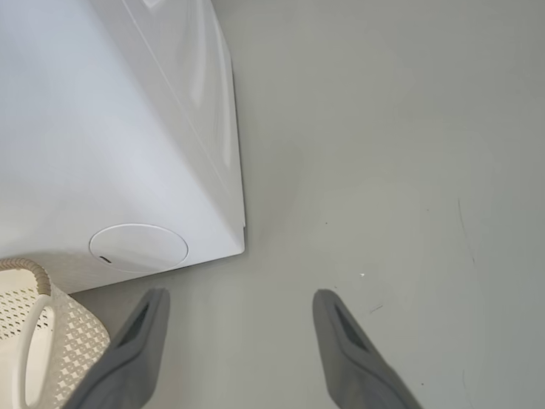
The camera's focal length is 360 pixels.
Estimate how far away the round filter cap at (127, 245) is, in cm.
41.2
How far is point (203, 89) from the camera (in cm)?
39.4
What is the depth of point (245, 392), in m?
0.370
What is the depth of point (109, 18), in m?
0.212
